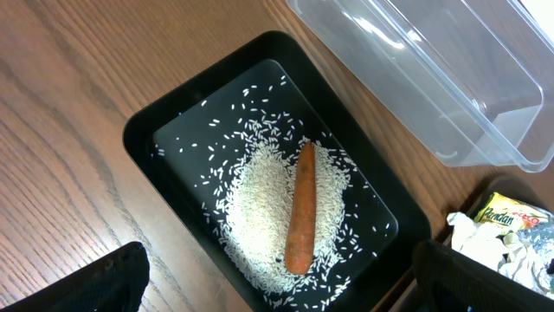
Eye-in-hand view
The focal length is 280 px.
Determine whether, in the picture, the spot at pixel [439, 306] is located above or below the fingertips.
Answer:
below
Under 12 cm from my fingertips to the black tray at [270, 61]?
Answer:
no
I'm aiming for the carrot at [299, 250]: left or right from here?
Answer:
right
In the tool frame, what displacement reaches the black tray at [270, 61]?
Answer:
left: 0.9 cm, up: 3.0 cm, forward: 24.9 cm
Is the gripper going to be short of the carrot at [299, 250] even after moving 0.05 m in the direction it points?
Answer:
yes
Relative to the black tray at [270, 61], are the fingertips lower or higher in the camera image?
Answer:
lower
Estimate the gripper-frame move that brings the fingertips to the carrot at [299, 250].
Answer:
right: 1.9 cm, down: 12.1 cm, forward: 12.6 cm
